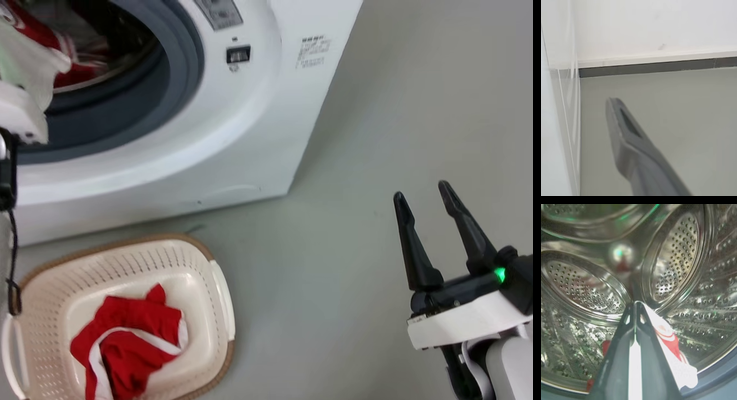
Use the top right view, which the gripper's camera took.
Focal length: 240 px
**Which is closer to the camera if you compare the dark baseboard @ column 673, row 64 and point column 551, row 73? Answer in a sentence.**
Point column 551, row 73 is closer.

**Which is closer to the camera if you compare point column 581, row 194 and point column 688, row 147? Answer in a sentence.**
Point column 581, row 194 is closer.

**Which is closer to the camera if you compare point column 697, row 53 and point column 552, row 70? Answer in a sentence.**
Point column 552, row 70 is closer.

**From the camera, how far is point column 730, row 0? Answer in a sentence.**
It's roughly 87.8 cm from the lens.

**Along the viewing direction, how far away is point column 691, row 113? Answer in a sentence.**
The depth is 84.1 cm.

